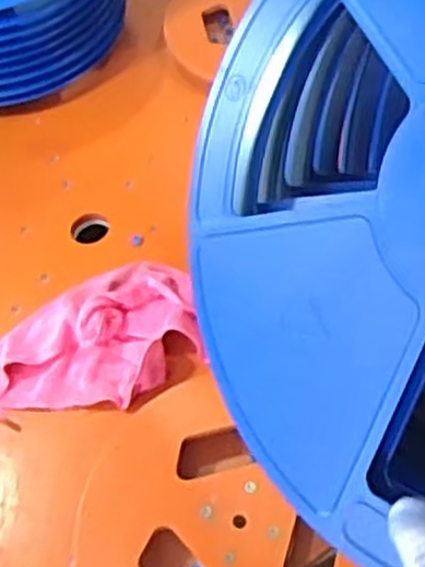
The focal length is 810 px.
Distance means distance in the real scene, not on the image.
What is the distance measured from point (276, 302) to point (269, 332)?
0.049ft

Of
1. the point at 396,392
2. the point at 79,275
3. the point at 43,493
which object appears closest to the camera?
the point at 396,392

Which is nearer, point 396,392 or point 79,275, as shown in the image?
point 396,392

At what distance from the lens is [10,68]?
1009 millimetres

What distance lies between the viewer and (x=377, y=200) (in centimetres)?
35.3

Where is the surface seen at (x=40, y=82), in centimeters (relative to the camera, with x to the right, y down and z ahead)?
(-22.3, -26.3, 104.3)

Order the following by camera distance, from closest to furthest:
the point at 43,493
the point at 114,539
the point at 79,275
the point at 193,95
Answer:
the point at 114,539 < the point at 43,493 < the point at 79,275 < the point at 193,95

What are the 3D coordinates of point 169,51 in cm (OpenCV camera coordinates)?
(-5.9, -31.7, 108.0)

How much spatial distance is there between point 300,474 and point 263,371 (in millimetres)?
49

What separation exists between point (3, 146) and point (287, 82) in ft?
2.272

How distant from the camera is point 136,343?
33.02 inches

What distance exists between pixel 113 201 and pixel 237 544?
1.435ft

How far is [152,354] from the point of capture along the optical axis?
0.823 m

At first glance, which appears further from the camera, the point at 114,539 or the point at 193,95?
the point at 193,95

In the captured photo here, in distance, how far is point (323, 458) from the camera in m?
0.366

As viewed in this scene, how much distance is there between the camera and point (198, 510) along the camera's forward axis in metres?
0.724

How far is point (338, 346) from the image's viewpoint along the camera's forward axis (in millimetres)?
367

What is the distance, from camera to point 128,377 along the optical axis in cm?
82.7

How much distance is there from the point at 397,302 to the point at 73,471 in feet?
1.722

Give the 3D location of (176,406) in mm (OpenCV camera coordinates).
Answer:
(-33, 113, 775)

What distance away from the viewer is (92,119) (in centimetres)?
103.9

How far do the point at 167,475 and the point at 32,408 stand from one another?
0.169m

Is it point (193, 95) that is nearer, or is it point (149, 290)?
point (149, 290)
